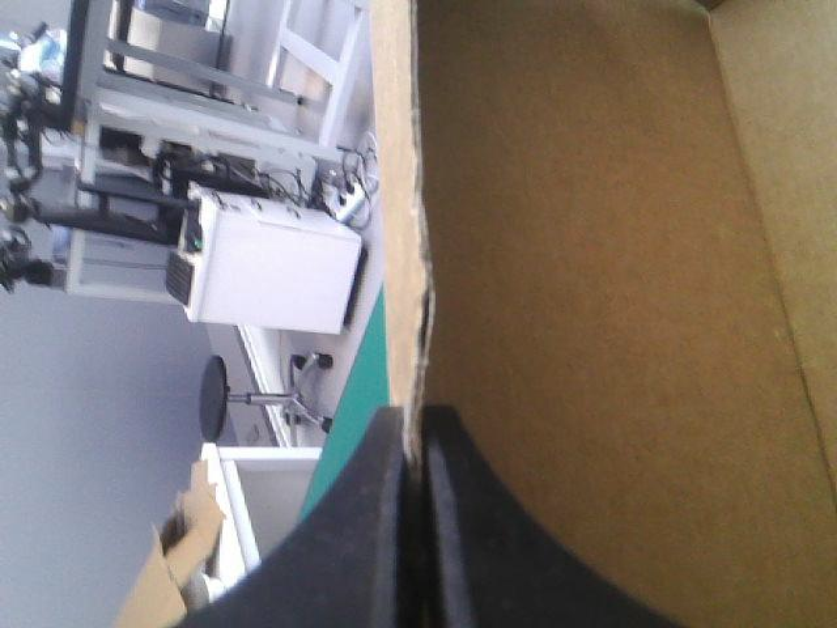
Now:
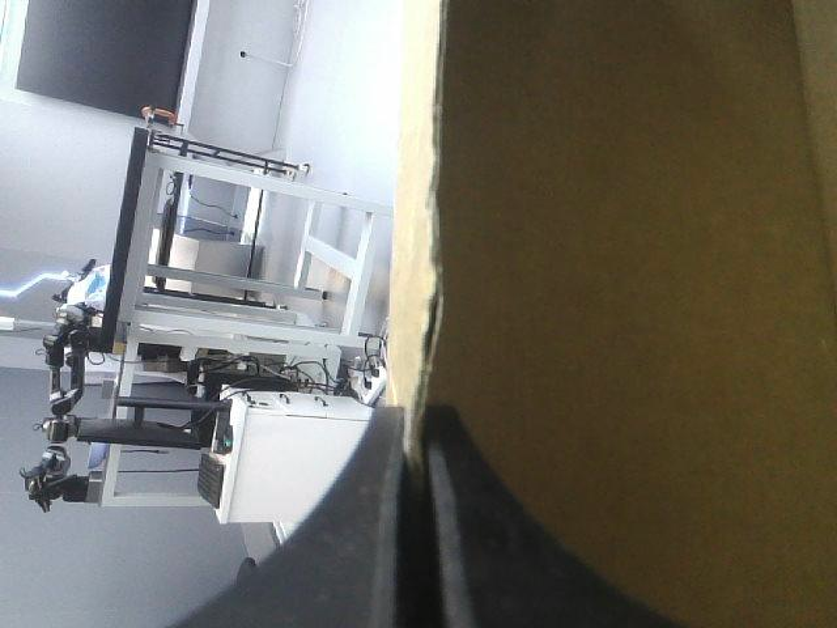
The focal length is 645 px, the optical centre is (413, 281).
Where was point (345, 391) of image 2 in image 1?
[318, 205]
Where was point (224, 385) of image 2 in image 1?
[192, 182]
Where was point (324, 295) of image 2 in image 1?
[300, 99]
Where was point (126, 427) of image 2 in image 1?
[90, 215]
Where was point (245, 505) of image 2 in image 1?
[215, 307]
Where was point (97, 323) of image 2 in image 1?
[53, 98]
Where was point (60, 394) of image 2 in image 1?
[17, 172]
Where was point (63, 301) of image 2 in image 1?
[13, 66]
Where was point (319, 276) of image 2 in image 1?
[295, 78]
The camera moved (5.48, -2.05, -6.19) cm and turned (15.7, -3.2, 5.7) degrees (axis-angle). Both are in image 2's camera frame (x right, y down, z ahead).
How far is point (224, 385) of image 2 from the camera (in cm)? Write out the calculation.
Match in image 1: (192, 182)
Lens distortion: small
Corrected for the turn = (192, 182) rotated by (-15.7, 3.2, -5.7) degrees = (232, 380)
Parallax in x = 232 - 224 = 8 px, too small to triangulate
Depth ≈ 276.3 cm
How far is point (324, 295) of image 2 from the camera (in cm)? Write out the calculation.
Match in image 1: (300, 99)
Lens distortion: small
Corrected for the turn = (300, 99) rotated by (-15.7, 3.2, -5.7) degrees = (332, 291)
Parallax in x = 332 - 324 = 8 px, too small to triangulate
Depth ≈ 358.6 cm
